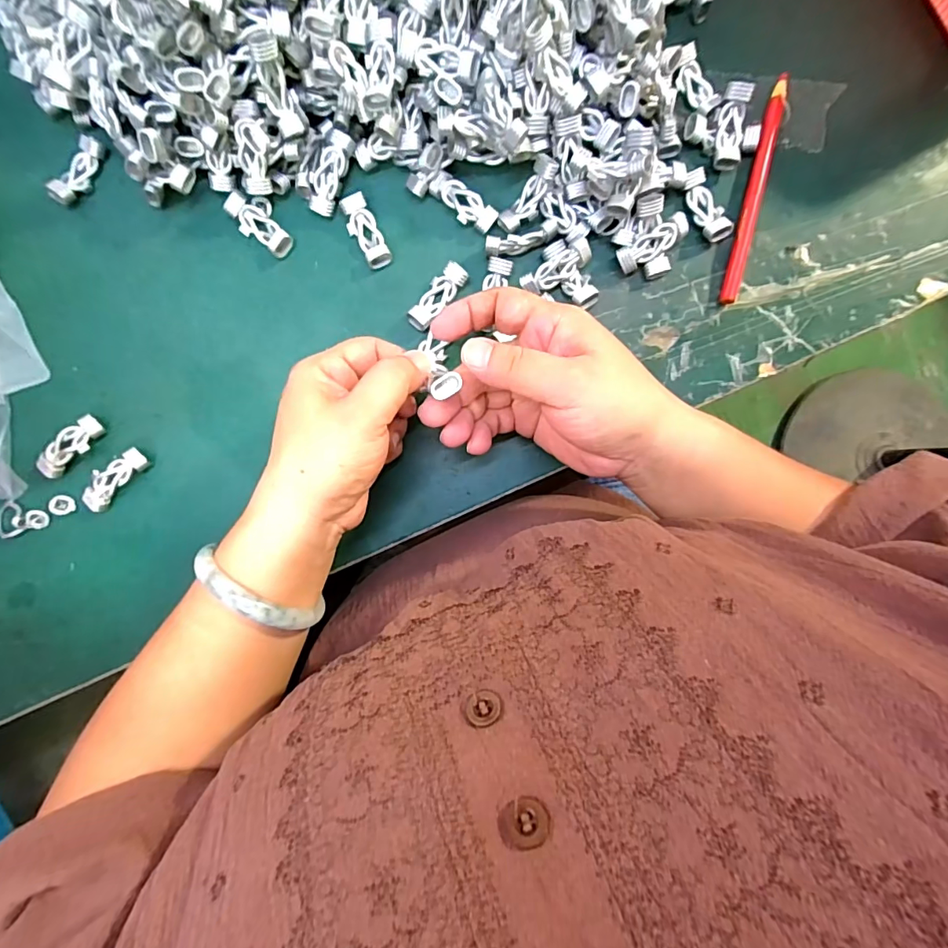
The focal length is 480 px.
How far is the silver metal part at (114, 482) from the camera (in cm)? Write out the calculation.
Edge pixels: (139, 450), (85, 505)
Real size: about 4.8 cm
Size in pixels = sqrt((139 - 85)^2 + (505 - 450)^2) = 77 px
Depth = focal length * real size / size in pixels = 480 * 4.8 / 77 = 29.9 cm
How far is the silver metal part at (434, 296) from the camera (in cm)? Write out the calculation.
Edge pixels: (461, 266), (413, 326)
Real size: about 4.7 cm
Size in pixels = sqrt((461 - 413)^2 + (326 - 266)^2) = 77 px
Depth = focal length * real size / size in pixels = 480 * 4.7 / 77 = 29.3 cm
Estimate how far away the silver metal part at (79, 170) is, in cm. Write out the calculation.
Edge pixels: (100, 141), (58, 202)
Real size: about 4.7 cm
Size in pixels = sqrt((100 - 58)^2 + (202 - 141)^2) = 74 px
Depth = focal length * real size / size in pixels = 480 * 4.7 / 74 = 30.5 cm
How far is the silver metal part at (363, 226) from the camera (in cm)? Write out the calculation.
Edge pixels: (348, 195), (382, 268)
Real size: about 5.0 cm
Size in pixels = sqrt((382 - 348)^2 + (268 - 195)^2) = 81 px
Depth = focal length * real size / size in pixels = 480 * 5.0 / 81 = 29.6 cm
